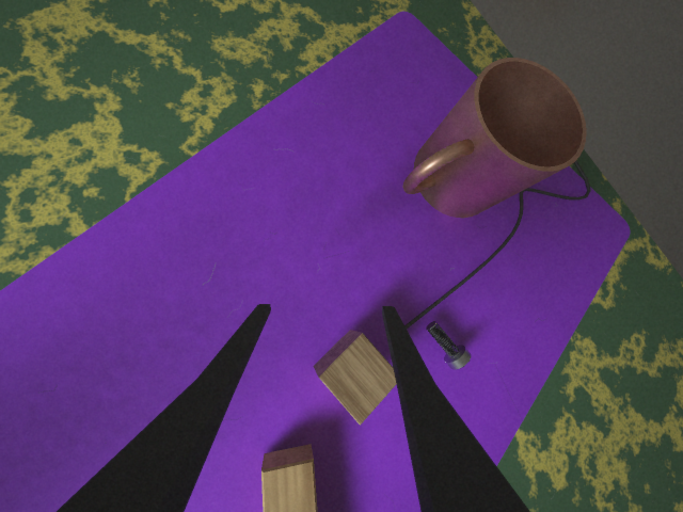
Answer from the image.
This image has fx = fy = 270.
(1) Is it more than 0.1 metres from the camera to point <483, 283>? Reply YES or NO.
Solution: YES
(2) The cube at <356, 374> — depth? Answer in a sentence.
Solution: The distance between the camera and the cube at <356, 374> comes out to 0.164 metres.
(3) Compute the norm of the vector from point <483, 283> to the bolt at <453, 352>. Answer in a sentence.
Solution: Going straight from point <483, 283> to the bolt at <453, 352> covers 0.071 metres.
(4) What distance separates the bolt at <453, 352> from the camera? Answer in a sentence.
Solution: The z-distance from the camera to the bolt at <453, 352> is 0.203 metres.
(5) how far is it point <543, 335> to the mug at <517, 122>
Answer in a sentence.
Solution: distance from point <543, 335> to the mug at <517, 122> is roughly 0.181 metres
